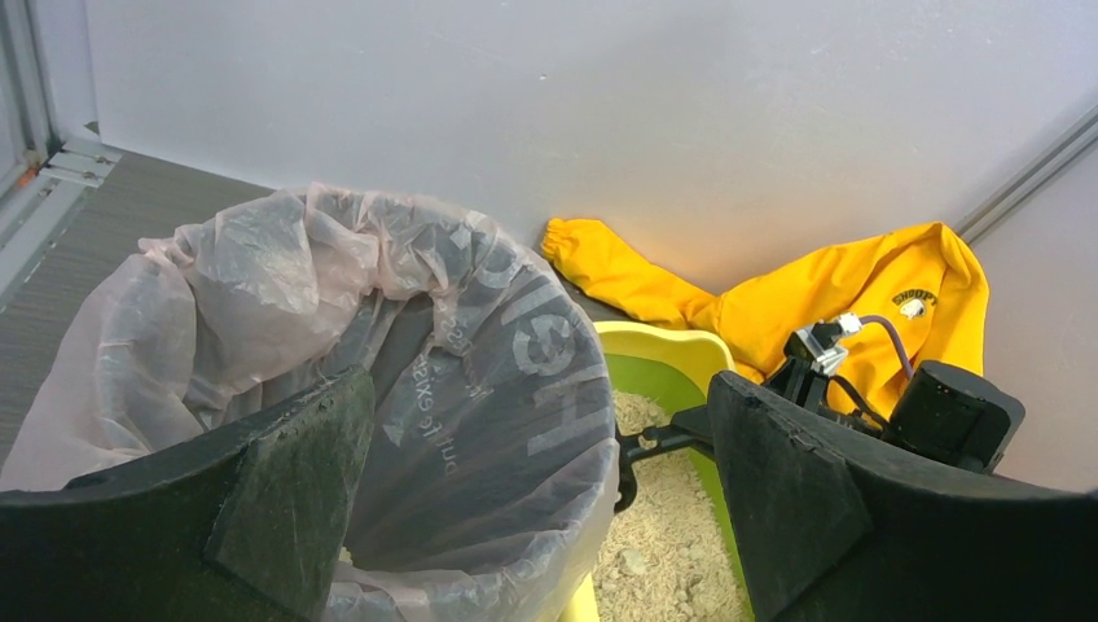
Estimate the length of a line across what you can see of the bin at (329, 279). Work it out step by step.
Actual span ~ 23.0 cm
Edge pixels: (93, 293), (614, 500)
Apparent span = sqrt((614 - 93)**2 + (500 - 293)**2) = 561 px
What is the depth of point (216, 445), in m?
0.09
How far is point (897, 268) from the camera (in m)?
0.71
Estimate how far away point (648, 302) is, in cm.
77.8
